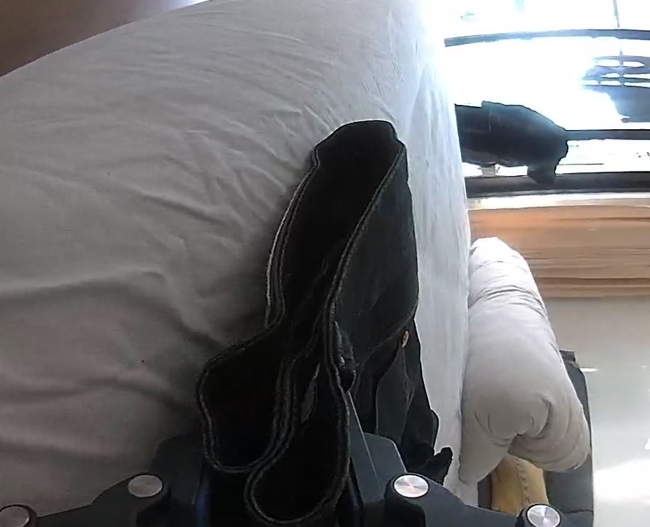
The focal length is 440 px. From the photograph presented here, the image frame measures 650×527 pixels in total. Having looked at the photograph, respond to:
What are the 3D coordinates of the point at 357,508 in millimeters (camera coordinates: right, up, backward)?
(7, -47, -77)

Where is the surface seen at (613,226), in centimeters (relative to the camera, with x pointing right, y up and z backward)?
(246.8, 35.8, -320.1)

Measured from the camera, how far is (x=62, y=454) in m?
0.077

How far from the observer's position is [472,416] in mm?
1394

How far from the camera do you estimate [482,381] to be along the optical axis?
1396 millimetres

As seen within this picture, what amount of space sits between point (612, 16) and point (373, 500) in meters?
4.075

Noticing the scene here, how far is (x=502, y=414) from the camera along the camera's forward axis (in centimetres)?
135.4

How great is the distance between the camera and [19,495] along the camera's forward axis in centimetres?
6.5

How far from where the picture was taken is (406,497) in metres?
0.073

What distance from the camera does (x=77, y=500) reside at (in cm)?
7.8

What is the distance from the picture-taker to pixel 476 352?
4.841ft

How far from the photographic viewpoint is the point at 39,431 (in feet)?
0.241

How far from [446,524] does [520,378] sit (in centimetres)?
150.0

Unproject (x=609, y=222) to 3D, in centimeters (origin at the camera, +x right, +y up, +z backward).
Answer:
(240.0, 38.8, -317.6)
